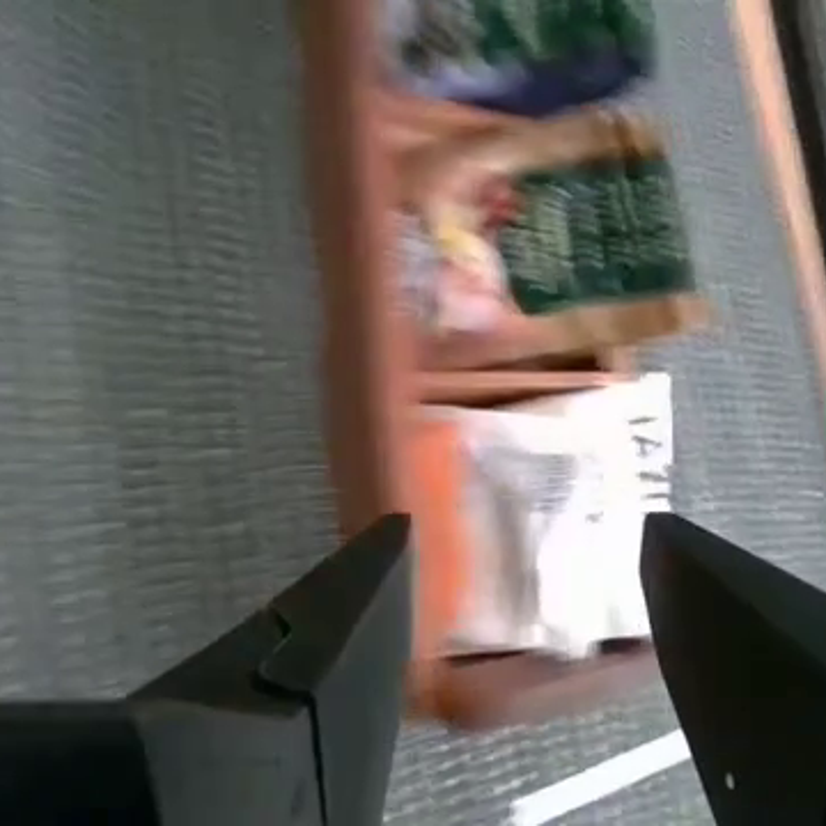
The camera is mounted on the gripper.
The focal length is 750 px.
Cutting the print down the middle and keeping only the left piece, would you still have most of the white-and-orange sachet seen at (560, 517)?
no
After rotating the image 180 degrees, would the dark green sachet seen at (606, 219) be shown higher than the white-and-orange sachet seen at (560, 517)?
no
